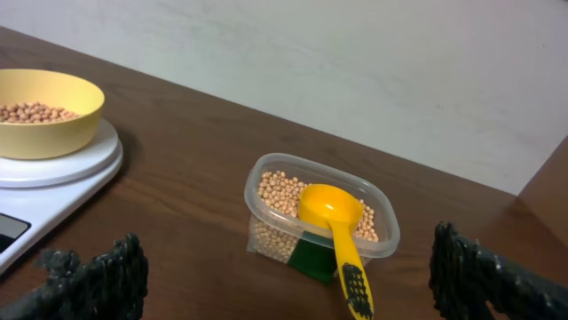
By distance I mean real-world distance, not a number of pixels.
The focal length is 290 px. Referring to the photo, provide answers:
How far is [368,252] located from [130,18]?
582mm

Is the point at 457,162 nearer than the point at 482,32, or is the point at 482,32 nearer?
the point at 482,32

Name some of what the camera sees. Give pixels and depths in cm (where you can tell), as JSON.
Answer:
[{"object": "bowl", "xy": [53, 133], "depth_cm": 24.9}, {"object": "measuring scoop", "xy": [330, 209]}, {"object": "tub", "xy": [266, 178], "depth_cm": 32.0}]

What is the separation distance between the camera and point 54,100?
12.56 inches

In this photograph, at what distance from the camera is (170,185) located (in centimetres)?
34.6

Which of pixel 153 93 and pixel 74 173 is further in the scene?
pixel 153 93

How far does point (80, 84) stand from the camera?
31.9 cm

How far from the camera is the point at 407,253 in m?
0.372

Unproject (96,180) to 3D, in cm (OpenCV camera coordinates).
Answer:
(-18.6, 2.2, 28.7)

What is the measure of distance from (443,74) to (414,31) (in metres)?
0.100

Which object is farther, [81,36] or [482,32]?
[81,36]

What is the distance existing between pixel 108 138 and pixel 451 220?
51.7 cm

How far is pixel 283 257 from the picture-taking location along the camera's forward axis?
0.290 m

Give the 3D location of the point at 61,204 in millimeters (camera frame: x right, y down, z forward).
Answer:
(-194, 41, 252)

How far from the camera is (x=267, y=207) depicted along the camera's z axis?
257 millimetres

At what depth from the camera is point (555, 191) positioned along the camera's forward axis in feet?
1.878

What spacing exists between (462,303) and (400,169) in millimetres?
545

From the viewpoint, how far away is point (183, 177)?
1.197 feet
